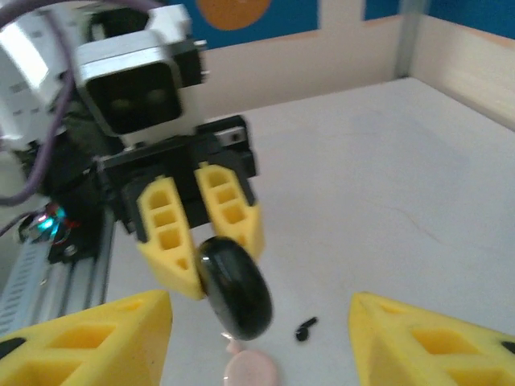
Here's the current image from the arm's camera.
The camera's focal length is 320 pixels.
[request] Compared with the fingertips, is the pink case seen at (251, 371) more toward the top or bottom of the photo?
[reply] Bottom
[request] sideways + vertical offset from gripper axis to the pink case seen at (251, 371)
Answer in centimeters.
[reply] Left by 0.6 centimeters, then down by 21.3 centimeters
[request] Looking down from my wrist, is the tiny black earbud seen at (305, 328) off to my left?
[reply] Nope
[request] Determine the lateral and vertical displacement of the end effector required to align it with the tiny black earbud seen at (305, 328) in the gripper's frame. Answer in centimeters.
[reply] Right by 4.9 centimeters, then down by 19.9 centimeters
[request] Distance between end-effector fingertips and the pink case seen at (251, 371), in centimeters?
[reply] 24.6 centimeters
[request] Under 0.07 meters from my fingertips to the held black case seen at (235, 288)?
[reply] Yep
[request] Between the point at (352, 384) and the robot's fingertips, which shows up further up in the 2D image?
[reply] The robot's fingertips
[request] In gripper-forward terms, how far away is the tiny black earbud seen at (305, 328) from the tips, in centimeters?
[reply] 16.0 centimeters
